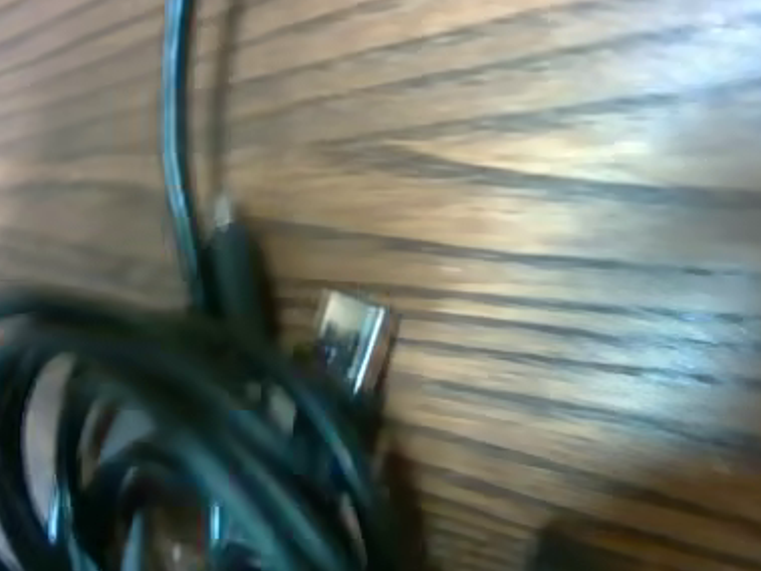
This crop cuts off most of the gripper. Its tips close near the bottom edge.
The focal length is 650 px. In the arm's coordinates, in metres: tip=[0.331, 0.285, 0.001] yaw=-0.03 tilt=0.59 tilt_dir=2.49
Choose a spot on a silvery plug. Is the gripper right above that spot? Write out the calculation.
Silvery plug: at (352, 342)
Going straight down, the gripper lands at: (454, 525)
Error right in the image ~ -0.019 m
Error up in the image ~ 0.029 m
Image right, in the arm's axes = (cos(yaw), sin(yaw)) = (cos(-0.03), sin(-0.03)) = (1.000, -0.030)
Image up, in the arm's axes = (-sin(yaw), cos(yaw)) = (0.030, 1.000)
Move = error right * image right + error up * image up = -0.019 * (1.000, -0.030) + 0.029 * (0.030, 1.000) = (-0.018, 0.030) m
Target = tip + move = (0.331, 0.285) + (-0.018, 0.030) = (0.313, 0.315) m
Length of the move = sqrt((-0.018)**2 + 0.030**2) = 0.035 m
Lined up (within 0.02 m)? 0.035 >= 0.02, so no
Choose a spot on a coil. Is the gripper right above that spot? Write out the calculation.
Coil: at (123, 461)
Going straight down, the gripper lands at: (454, 525)
Error right in the image ~ -0.072 m
Error up in the image ~ 0.001 m
Image right, in the arm's axes = (cos(yaw), sin(yaw)) = (cos(-0.03), sin(-0.03)) = (1.000, -0.030)
Image up, in the arm's axes = (-sin(yaw), cos(yaw)) = (0.030, 1.000)
Move = error right * image right + error up * image up = -0.072 * (1.000, -0.030) + 0.001 * (0.030, 1.000) = (-0.072, 0.003) m
Target = tip + move = (0.331, 0.285) + (-0.072, 0.003) = (0.259, 0.288) m
Length of the move = sqrt((-0.072)**2 + 0.003**2) = 0.072 m
Lined up (within 0.02 m)? 0.072 >= 0.02, so no
